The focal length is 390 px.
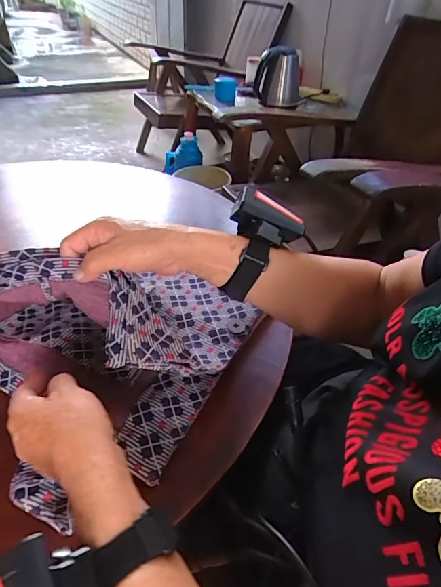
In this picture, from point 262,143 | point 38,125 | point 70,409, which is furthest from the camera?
point 38,125

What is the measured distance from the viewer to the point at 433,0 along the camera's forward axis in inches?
44.69

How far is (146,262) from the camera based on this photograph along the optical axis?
347mm

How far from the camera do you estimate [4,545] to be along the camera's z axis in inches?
11.44

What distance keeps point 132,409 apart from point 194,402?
0.059 m

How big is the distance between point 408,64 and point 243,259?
105.9cm

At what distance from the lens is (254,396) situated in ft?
1.322

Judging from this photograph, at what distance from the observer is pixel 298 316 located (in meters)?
0.378

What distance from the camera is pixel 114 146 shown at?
2089 mm

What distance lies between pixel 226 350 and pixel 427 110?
1027 mm

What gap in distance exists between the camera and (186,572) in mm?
219

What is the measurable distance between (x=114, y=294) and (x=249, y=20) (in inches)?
71.39

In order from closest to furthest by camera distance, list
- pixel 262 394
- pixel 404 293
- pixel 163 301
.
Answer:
1. pixel 404 293
2. pixel 262 394
3. pixel 163 301

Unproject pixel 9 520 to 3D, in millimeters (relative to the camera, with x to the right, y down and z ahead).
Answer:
(-165, 177, 303)

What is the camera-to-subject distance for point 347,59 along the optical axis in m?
1.406

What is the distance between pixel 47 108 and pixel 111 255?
2.512 meters

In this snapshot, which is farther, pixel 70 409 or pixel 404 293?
pixel 404 293

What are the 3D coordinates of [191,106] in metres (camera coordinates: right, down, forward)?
(-0.117, -0.761, 1.575)

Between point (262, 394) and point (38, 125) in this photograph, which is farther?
point (38, 125)

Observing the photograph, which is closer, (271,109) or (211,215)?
(211,215)

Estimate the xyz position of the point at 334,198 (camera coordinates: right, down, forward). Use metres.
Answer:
(0.345, -0.289, 1.175)

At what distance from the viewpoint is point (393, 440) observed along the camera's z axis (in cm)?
22.8

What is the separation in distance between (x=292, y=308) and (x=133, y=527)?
22.9 cm
